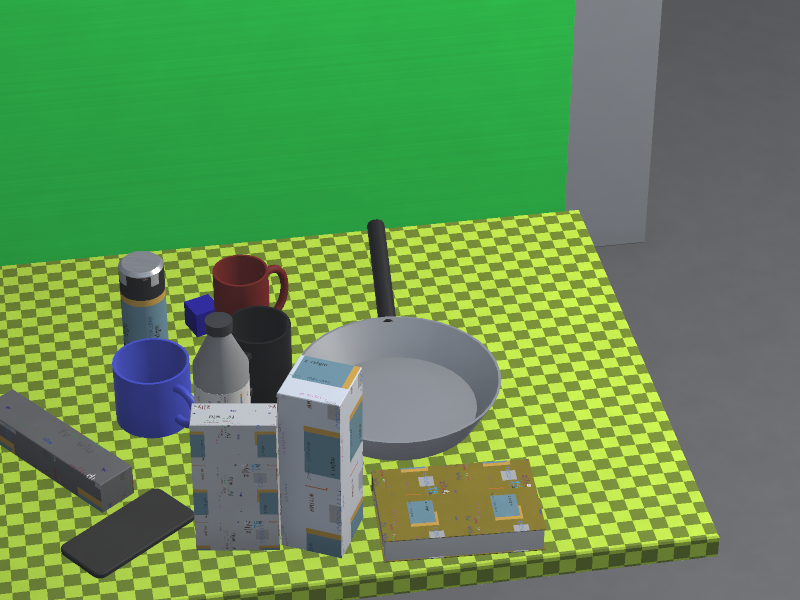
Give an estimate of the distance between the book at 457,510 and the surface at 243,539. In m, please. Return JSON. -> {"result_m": 0.23}
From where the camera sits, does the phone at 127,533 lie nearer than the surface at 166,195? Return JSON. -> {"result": true}
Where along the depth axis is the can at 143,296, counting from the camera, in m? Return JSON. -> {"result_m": 2.88}
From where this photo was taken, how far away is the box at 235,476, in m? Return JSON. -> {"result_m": 2.61}
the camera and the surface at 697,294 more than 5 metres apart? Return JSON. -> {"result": false}
